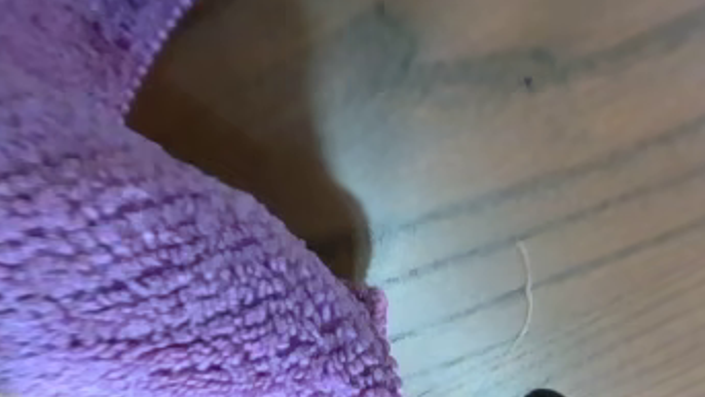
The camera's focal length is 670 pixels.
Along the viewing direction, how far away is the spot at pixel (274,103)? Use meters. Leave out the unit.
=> 0.125
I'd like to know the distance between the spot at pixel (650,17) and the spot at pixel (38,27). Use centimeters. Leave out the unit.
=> 10.8
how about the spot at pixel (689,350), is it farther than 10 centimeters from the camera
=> yes
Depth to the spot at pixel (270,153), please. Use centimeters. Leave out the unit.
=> 13.1
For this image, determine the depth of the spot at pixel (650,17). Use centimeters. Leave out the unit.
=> 13.1
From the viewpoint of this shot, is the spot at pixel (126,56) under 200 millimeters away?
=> yes
